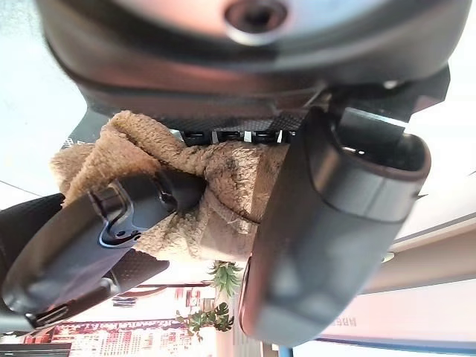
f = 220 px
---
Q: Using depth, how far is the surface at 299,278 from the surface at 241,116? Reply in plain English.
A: A straight line from the surface at 299,278 to the surface at 241,116 would be 5.7 centimetres long.
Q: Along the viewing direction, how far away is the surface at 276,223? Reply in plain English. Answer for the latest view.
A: The camera's distance to the surface at 276,223 comes out to 7.6 centimetres.
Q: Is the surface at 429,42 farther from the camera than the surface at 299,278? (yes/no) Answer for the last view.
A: No
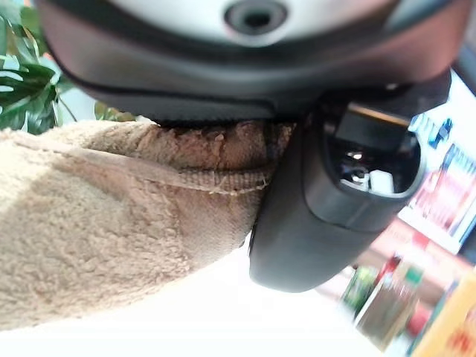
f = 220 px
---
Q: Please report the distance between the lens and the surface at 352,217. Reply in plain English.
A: The picture puts the surface at 352,217 at a depth of 6.0 centimetres.
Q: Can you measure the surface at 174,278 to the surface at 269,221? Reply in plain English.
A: Between the surface at 174,278 and the surface at 269,221, the distance is 5.0 centimetres.
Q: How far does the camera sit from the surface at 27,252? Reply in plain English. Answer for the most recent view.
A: The range from the camera to the surface at 27,252 is 7.9 centimetres.
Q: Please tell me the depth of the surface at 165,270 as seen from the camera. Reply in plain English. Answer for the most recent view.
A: The depth of the surface at 165,270 is 9.4 centimetres.
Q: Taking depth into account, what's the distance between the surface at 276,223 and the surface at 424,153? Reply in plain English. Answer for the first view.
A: The segment joining the surface at 276,223 and the surface at 424,153 has a length of 4.7 centimetres.
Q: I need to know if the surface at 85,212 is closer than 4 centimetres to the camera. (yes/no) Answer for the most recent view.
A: No
